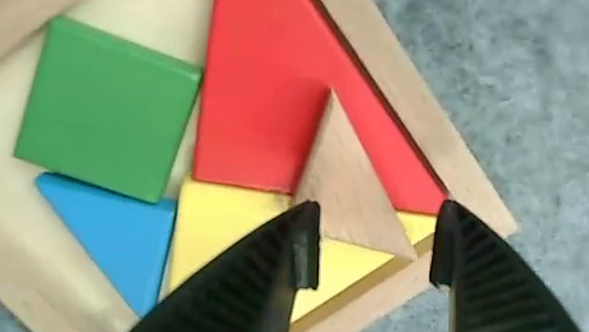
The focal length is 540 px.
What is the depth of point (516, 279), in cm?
9.4
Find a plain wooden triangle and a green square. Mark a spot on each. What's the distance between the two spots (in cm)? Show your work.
Plain wooden triangle: pixel (338, 179), depth: about 12.8 cm
Green square: pixel (111, 101), depth: about 12.5 cm
Gap in the image plane: about 5.5 cm
Depth gap = 12.8 - 12.5 = 0.3 cm
Straight-line distance = sqrt(gap in the image plane^2 + depth gap^2) = sqrt(5.5^2 + 0.3^2) = 5.5 cm
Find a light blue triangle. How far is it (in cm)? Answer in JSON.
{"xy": [124, 233], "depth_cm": 13.4}
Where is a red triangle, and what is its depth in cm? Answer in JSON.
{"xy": [277, 57], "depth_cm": 12.7}
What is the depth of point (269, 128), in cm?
13.1
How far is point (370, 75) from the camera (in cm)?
13.1
